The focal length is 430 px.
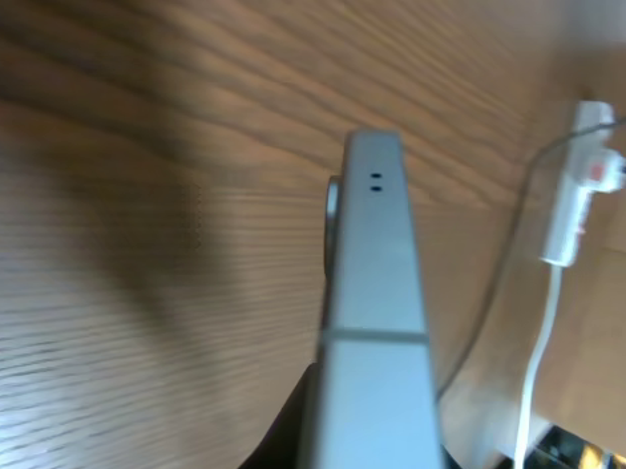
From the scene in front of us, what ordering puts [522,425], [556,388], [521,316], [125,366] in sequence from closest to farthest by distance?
[125,366]
[521,316]
[522,425]
[556,388]

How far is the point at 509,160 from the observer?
1.273 feet

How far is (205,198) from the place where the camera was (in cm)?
17.6

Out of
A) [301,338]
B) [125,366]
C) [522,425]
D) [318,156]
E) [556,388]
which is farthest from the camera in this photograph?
[556,388]

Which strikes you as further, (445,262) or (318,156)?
(445,262)

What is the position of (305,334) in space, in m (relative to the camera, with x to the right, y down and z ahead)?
(-0.004, 0.055, 0.239)

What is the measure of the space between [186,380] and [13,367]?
66 mm

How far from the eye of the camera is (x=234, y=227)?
18.9 centimetres

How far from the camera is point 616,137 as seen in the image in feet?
2.280

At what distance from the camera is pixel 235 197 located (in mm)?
187

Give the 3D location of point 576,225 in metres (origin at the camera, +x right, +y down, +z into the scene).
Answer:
(0.334, -0.012, 0.520)

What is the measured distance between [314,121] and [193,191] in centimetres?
7.0

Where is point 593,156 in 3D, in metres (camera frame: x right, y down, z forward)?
(0.330, -0.092, 0.481)

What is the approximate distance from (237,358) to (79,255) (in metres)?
0.089

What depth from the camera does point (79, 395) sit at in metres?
0.159

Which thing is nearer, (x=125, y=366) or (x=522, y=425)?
(x=125, y=366)

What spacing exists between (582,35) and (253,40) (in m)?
0.453

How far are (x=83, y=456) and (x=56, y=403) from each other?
1.07 inches

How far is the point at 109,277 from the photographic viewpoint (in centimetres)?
15.7

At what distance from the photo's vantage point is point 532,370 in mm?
635

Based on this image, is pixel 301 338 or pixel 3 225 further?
pixel 301 338

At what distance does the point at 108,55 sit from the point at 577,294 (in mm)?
842

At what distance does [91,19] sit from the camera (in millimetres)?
135
